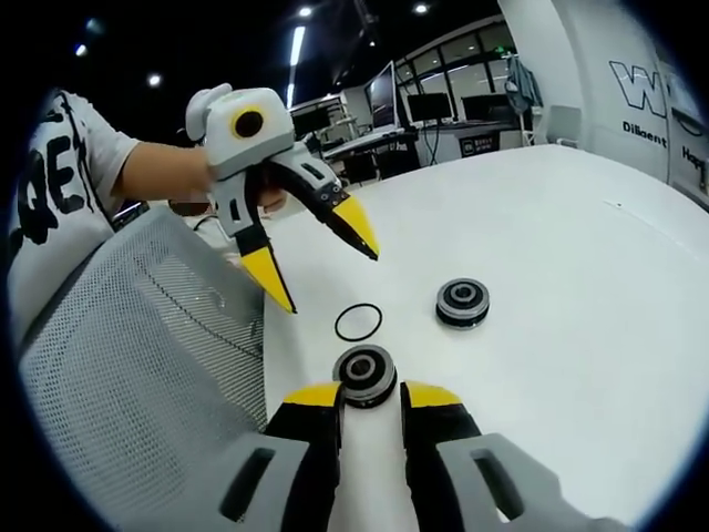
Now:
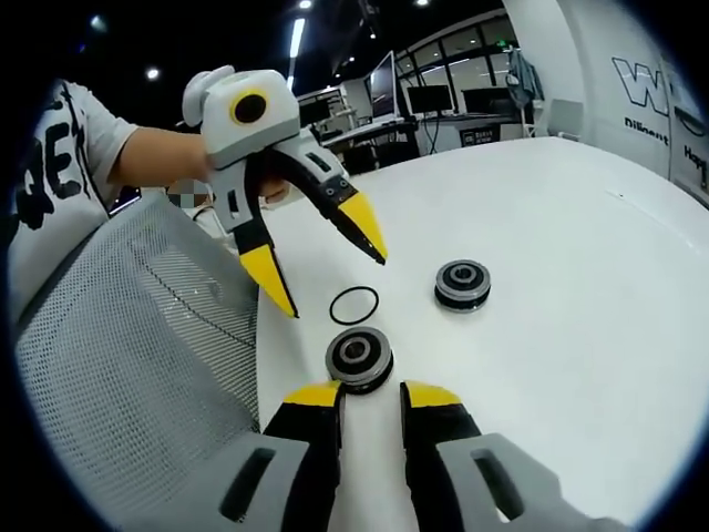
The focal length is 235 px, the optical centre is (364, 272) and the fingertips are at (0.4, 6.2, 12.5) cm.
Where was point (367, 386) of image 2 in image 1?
[372, 401]
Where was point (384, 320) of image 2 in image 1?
[387, 337]
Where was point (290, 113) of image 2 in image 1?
[285, 128]
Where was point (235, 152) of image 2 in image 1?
[235, 164]
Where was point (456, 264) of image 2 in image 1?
[457, 283]
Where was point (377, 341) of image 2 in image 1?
[381, 359]
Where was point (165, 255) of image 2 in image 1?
[170, 266]
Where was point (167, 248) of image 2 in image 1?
[172, 260]
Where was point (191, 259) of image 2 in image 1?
[195, 272]
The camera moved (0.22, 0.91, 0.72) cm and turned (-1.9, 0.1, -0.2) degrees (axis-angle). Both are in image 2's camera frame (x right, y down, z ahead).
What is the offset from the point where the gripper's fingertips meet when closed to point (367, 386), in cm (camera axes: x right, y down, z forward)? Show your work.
Match in image 1: (372, 401)
Lens distortion: too large to triangulate
Estimated depth ≈ 12.5 cm
Right of the camera ≈ 0.2 cm
Down from the camera ≈ 6.6 cm
Offset = (right, down, depth) − fingertips = (0.2, 6.6, 12.5) − (0.4, 6.2, 12.5) = (-0.2, 0.4, 0.0) cm
Between the fingers? yes
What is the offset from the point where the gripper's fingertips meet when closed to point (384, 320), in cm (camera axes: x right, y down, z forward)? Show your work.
Match in image 1: (387, 337)
Lens distortion: small
Without the rotation = (387, 337) rotated by (1.9, -0.1, 0.2) degrees = (386, 329)
Shift in y = 329 − 320 = 9 px, too small to triangulate
Estimated depth ≈ 17.5 cm
Right of the camera = (x − centre x) × depth / focal length = (384 − 364) × 17.5 / 235 = 1.5 cm
Down from the camera = (y − centre y) × depth / focal length = (320 − 272) × 17.5 / 235 = 3.6 cm
Offset = (right, down, depth) − fingertips = (1.5, 3.6, 17.5) − (0.4, 6.2, 12.5) = (1.1, -2.6, 5.0) cm
Between the fingers? no
